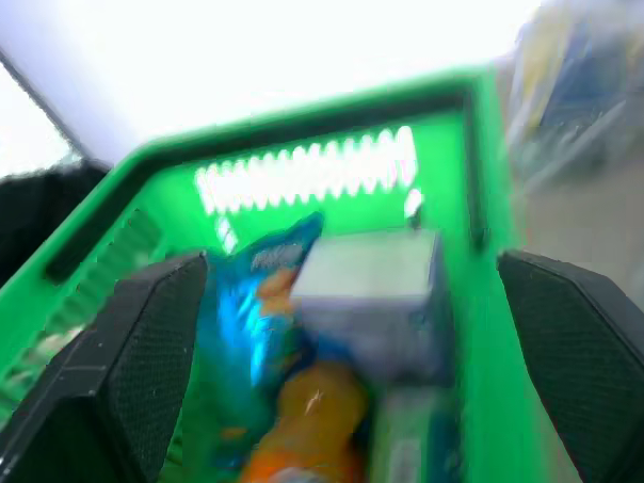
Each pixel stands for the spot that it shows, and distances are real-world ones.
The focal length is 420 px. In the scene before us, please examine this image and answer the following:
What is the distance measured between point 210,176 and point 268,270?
0.088 meters

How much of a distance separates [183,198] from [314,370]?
17.9 cm

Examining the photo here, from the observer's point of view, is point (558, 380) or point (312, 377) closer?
point (558, 380)

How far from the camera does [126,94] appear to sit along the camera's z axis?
2.678 feet

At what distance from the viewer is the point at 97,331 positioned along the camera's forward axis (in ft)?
0.213

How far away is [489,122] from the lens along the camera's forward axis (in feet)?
0.631

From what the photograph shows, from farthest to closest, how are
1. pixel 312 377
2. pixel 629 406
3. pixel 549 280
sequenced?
pixel 312 377, pixel 549 280, pixel 629 406

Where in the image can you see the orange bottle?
(307, 415)

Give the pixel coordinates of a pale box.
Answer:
[367, 300]

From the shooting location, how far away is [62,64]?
0.822 meters

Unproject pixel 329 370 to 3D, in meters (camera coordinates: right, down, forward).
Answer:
(0.004, 0.073, 0.235)

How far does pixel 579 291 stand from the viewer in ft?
0.240

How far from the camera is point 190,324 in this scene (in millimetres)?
89

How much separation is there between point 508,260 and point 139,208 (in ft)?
0.953

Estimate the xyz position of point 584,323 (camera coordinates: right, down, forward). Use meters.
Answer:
(0.045, 0.014, 0.071)

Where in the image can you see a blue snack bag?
[250, 308]

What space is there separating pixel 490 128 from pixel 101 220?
0.869ft

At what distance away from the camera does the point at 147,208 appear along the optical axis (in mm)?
327

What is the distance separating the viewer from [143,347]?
0.217ft

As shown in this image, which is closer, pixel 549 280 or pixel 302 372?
pixel 549 280
